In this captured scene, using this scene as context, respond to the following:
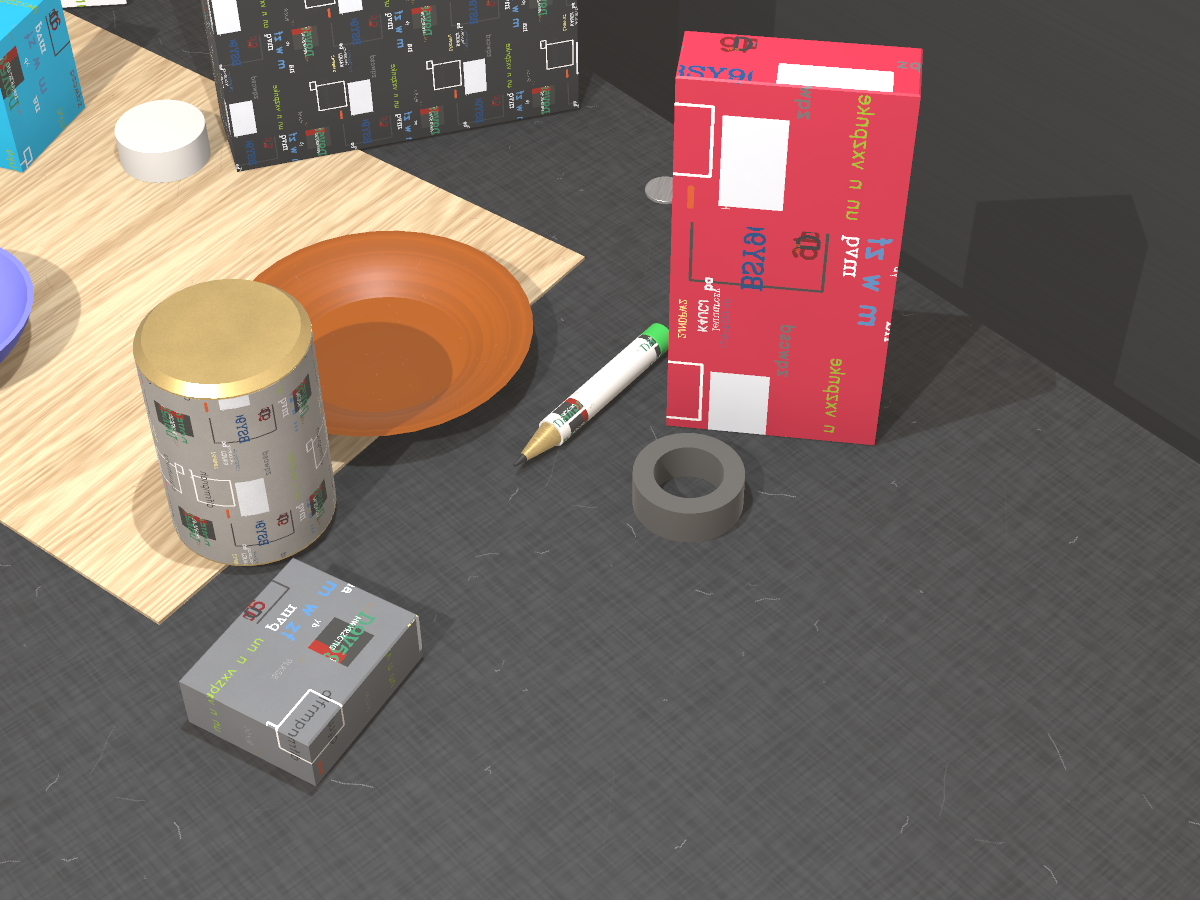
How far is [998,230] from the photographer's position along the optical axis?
129.5 cm

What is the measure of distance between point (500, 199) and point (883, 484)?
0.283 m

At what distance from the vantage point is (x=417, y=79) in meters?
1.064

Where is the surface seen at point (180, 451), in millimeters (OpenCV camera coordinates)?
(-175, 1, 818)

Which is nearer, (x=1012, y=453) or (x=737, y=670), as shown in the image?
(x=737, y=670)

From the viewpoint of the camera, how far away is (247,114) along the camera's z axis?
3.433ft

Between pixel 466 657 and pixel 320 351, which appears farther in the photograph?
pixel 320 351

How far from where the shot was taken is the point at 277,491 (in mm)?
836

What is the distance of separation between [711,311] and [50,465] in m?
0.316

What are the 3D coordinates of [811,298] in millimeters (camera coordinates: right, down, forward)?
(93, -67, 863)

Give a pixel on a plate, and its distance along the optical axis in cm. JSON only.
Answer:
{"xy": [405, 327], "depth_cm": 97.3}

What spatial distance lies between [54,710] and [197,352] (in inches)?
6.34

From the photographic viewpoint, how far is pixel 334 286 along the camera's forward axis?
0.988 m

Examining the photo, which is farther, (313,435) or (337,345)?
(337,345)

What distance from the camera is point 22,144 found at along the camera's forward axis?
3.487ft

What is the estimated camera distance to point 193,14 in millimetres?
1185

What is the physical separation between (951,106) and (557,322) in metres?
0.413

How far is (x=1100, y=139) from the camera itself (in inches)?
46.72
